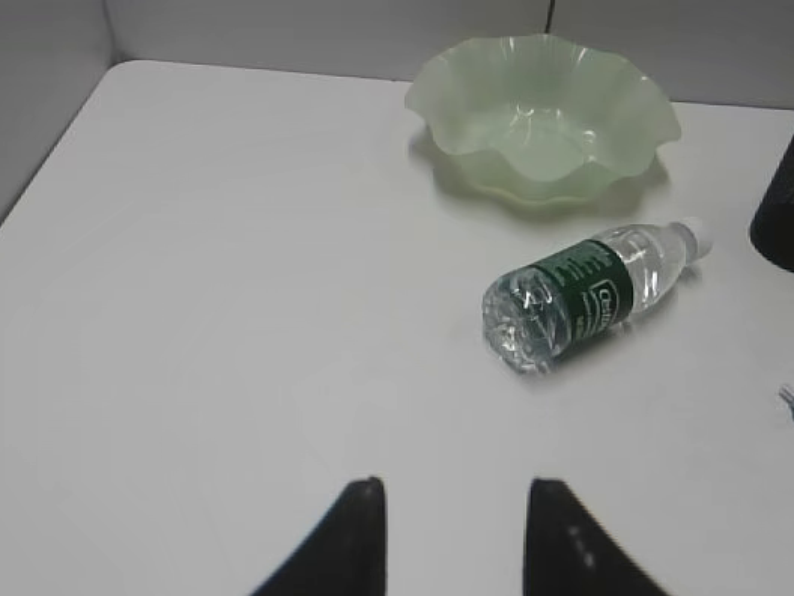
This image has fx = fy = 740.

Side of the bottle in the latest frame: right.
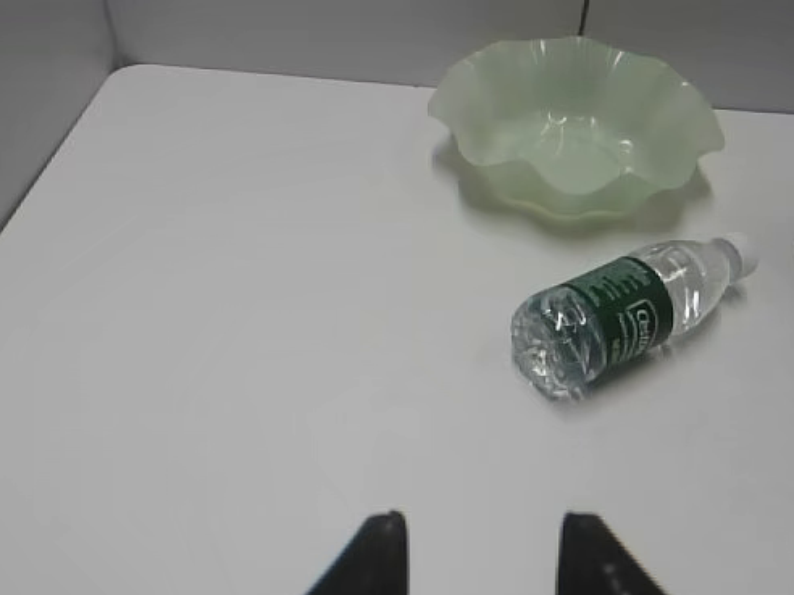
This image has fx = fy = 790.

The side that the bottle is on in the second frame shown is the right.
